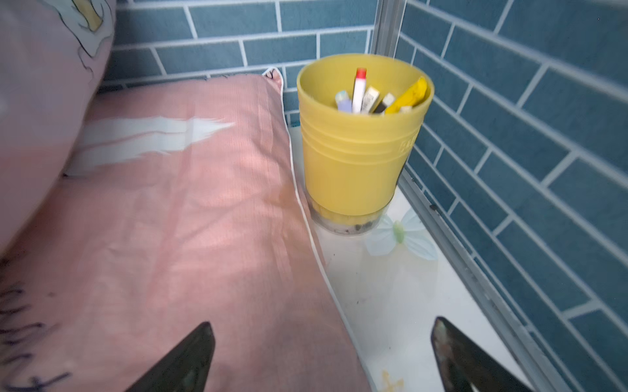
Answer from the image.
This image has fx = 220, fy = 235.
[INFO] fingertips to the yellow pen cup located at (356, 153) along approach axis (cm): 11
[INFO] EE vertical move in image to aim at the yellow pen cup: up
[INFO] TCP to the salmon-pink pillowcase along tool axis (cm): 8
